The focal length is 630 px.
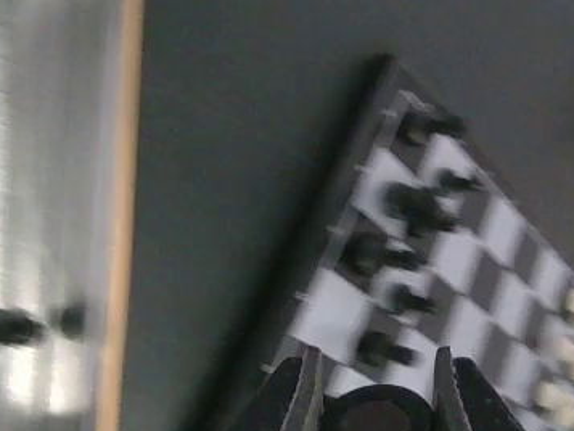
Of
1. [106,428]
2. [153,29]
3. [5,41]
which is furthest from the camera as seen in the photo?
[153,29]

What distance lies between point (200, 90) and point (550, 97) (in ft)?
0.893

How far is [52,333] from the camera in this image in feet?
0.713

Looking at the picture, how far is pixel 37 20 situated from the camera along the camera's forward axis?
0.209m

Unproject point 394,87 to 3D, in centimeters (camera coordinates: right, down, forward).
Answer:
(5.1, -6.1, 29.4)

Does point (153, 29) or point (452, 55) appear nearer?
point (153, 29)

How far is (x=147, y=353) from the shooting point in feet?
0.797

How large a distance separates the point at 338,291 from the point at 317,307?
13mm

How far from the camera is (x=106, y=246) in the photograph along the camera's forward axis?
186mm

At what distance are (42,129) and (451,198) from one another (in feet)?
0.648

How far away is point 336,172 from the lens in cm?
27.5

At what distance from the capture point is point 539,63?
40.2 centimetres

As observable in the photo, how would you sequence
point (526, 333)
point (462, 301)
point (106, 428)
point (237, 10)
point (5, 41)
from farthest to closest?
point (526, 333) → point (462, 301) → point (237, 10) → point (5, 41) → point (106, 428)

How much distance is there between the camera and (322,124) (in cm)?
28.8

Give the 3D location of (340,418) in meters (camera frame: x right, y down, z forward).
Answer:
(0.006, 0.023, 0.072)

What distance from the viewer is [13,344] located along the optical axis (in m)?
0.205

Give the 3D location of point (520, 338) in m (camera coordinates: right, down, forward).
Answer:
(0.140, 0.074, 0.370)

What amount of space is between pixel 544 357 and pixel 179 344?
0.814ft

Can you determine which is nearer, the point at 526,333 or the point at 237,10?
the point at 237,10

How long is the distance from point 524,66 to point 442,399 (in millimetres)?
367

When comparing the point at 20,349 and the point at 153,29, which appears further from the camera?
the point at 153,29

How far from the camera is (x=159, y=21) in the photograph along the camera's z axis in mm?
238

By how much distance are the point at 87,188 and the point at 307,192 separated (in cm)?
10.7
